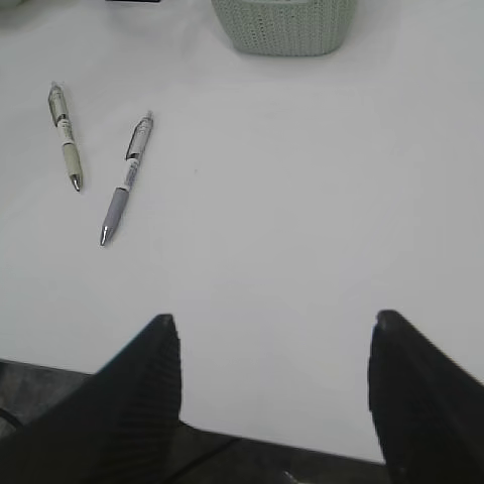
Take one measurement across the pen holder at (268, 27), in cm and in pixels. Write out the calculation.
Actual span ≈ 12.3 cm
Edge pixels: (224, 28), (347, 28)
Span in the image = 347 - 224 = 123 px
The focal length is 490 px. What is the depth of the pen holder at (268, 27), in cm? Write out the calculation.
Depth = focal length * actual span / span in the image = 490 * 12.3 / 123 = 49.0 cm
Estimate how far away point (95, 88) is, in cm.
53.0
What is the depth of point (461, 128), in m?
0.454
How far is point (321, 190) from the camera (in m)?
0.439
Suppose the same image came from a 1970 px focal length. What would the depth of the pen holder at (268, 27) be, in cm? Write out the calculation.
Depth = focal length * actual span / span in the image = 1970 * 12.3 / 123 = 197.0 cm
